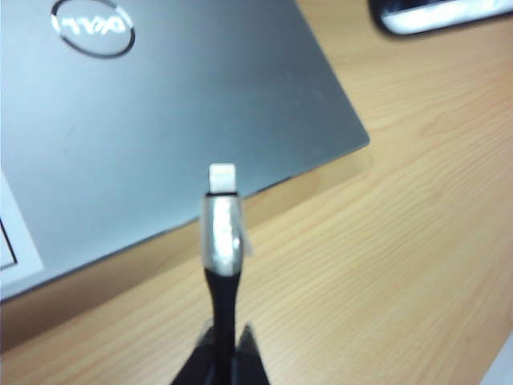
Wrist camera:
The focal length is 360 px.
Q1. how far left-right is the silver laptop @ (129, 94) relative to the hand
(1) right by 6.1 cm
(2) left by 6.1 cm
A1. 2

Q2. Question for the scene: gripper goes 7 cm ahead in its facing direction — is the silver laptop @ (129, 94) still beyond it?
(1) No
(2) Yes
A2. 2

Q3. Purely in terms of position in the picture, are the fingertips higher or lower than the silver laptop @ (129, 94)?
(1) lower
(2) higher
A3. 1

